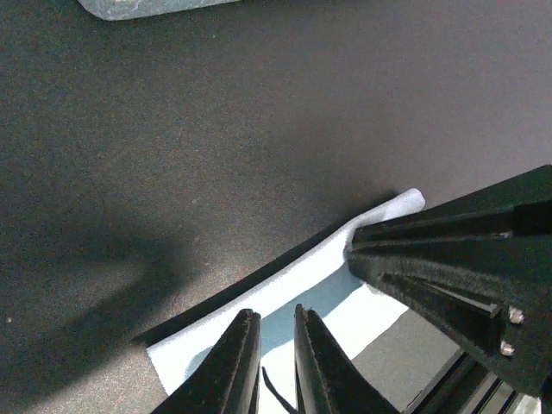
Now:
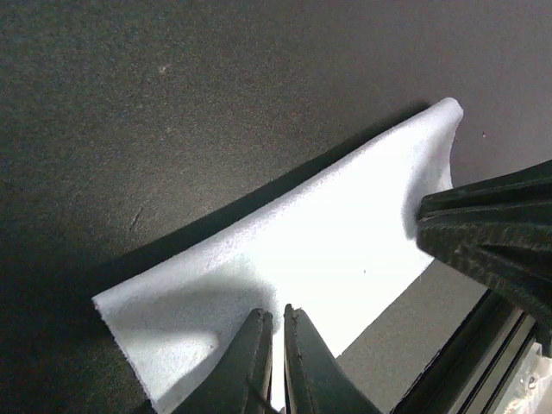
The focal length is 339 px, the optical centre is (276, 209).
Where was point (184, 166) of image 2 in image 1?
[207, 259]
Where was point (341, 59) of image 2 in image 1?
[321, 171]
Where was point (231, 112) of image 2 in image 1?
[239, 220]
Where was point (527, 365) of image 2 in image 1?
[519, 409]
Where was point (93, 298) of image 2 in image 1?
[147, 349]
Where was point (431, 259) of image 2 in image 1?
[406, 312]
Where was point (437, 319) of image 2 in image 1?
[416, 363]
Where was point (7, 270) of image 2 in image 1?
[101, 332]
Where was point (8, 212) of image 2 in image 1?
[104, 297]
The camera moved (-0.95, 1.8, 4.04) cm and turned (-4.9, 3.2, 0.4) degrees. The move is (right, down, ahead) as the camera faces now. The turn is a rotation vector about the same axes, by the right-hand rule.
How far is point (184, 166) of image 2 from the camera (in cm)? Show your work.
Same point in image 1: (207, 259)
Lens distortion: small
Without the rotation = (207, 259) rotated by (4.9, -3.2, -0.4) degrees = (188, 231)
Shift in y = 231 − 166 = 65 px
Pixels from centre = 231 − 209 = 22 px
Depth = (focal length × move down − pixels from centre × move ahead) / shift = (339 × 1.8 − 22 × 4.04) / 65 = (610.2 − 88.88) / 65 = 521.32 / 65 = 8.0 cm
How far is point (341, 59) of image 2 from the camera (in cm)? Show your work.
Same point in image 1: (321, 171)
Lens distortion: small
Without the rotation = (321, 171) rotated by (4.9, -3.2, -0.4) degrees = (302, 141)
Shift in y = 141 − 59 = 82 px
Pixels from centre = 141 − 209 = -68 px
Depth = (focal length × move down − pixels from centre × move ahead) / shift = (339 × 1.8 − (-68) × 4.04) / 82 = (610.2 − (-274.72)) / 82 = 884.92 / 82 = 10.8 cm
